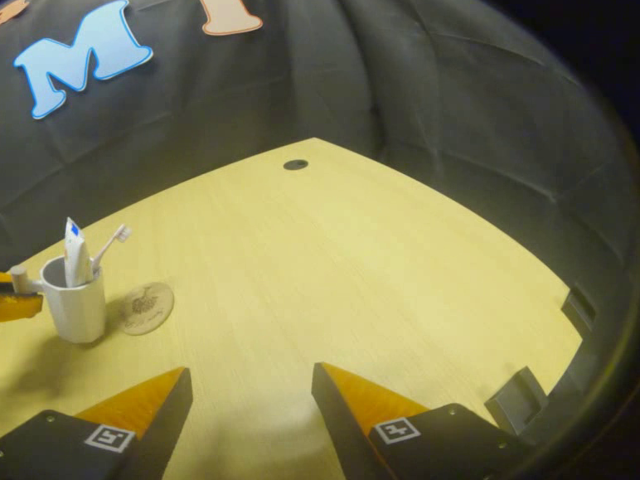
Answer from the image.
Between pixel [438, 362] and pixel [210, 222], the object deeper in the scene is pixel [210, 222].
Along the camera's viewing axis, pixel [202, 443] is 13.8 cm out.
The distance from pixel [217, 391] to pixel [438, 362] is 19.1 cm.
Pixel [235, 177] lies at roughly 54.0 cm from the camera.
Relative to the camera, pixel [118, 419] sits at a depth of 6.1 cm.
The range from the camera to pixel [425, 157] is 58.6 cm.
